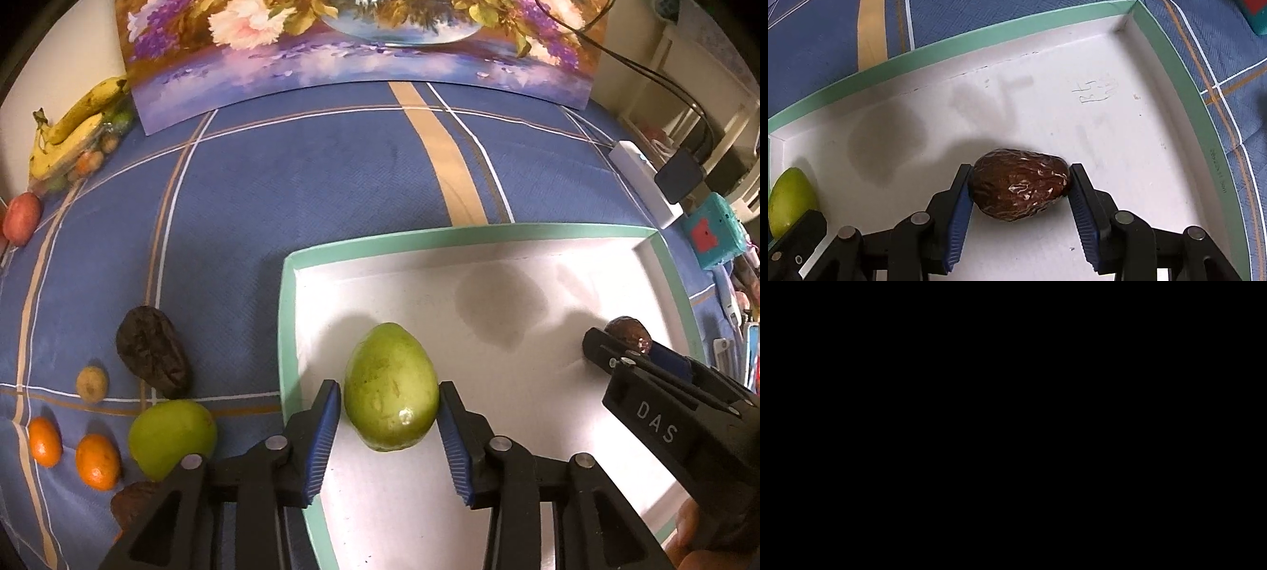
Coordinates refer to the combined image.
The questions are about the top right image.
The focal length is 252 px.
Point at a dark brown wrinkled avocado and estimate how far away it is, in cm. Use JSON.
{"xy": [1019, 189], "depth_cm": 9.7}
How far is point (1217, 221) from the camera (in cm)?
10.4
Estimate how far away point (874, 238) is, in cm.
6.6
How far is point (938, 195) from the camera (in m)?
0.089
